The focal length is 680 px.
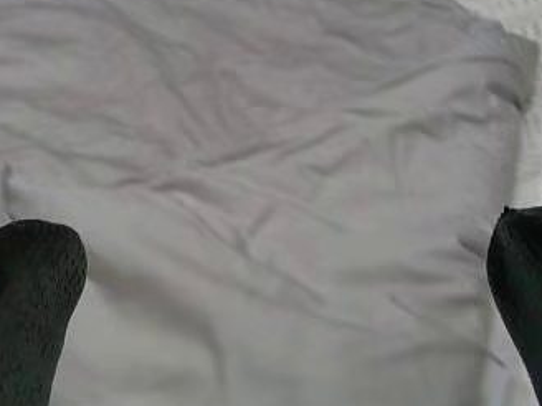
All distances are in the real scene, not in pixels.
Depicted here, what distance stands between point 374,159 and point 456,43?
23.4 cm

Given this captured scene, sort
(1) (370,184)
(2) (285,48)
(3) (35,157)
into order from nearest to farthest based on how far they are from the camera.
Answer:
(1) (370,184)
(3) (35,157)
(2) (285,48)

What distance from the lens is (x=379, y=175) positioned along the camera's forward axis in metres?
0.486

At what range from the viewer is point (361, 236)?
0.434 meters

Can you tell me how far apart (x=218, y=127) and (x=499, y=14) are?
386mm

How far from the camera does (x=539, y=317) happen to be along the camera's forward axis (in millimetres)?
90

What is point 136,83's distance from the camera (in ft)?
2.263

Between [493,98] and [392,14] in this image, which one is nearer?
[493,98]

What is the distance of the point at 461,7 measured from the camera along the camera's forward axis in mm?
786

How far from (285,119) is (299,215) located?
17.5 centimetres

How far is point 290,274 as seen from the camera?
0.406 metres

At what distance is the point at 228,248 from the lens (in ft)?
1.368

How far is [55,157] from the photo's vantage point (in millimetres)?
594

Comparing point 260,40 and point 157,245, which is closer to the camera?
point 157,245

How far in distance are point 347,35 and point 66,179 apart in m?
0.345

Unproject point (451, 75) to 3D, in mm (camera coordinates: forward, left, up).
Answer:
(551, -148, 105)

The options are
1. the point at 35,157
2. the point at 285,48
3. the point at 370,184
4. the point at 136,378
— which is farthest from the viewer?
the point at 285,48

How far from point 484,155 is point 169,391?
0.955ft

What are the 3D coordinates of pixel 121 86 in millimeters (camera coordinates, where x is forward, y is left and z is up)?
(690, 156, 122)

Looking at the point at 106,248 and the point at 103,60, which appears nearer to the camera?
the point at 106,248

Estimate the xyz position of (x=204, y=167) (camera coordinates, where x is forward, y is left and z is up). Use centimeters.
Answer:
(51.7, 5.2, 2.8)

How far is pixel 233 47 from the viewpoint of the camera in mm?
737

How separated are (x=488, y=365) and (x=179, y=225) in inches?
8.32
